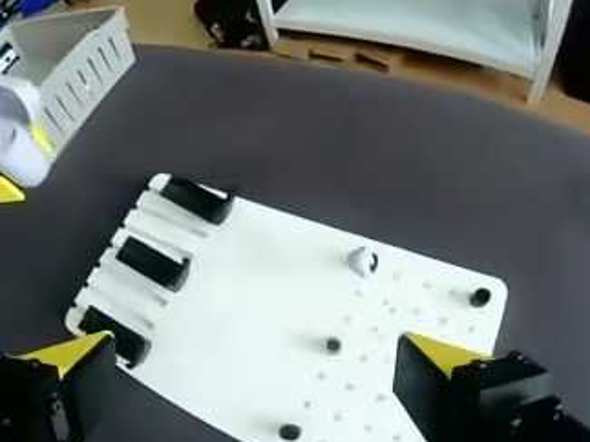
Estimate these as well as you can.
Work out how far the point at (x=189, y=322) is from the board seen at (x=252, y=300).
Answer:
4.8cm
How much is the distance from the point at (x=337, y=128) to the point at (x=229, y=431)?
Answer:
25.5cm
Could you estimate how far the board seen at (x=252, y=300) is from the camera?
Answer:
25.8cm
How long would a straight line from the point at (x=296, y=10) to the point at (x=355, y=157) be?
Answer:
143.9cm
Camera-to-point at (x=229, y=431) range?
Answer:
21.7cm
At what distance from the camera does the point at (x=523, y=17) appear?
Answer:
127.9cm
need distance the point at (x=79, y=64) to the point at (x=523, y=17)
Answer:
168.8cm
